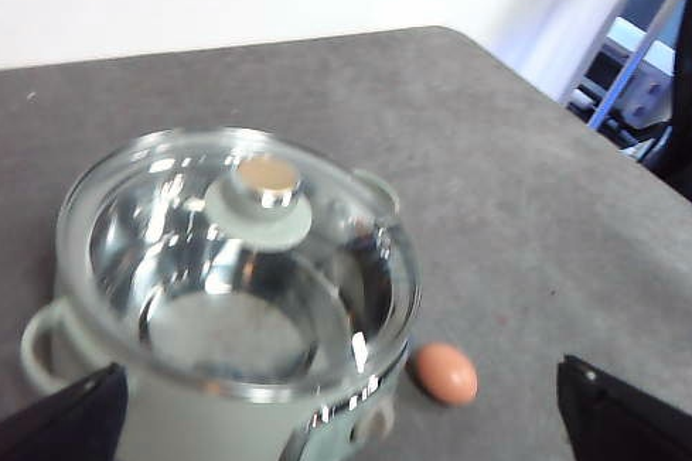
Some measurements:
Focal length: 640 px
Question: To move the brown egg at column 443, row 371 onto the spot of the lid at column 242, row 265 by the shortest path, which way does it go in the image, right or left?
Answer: left

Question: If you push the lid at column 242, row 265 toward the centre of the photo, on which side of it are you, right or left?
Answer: left

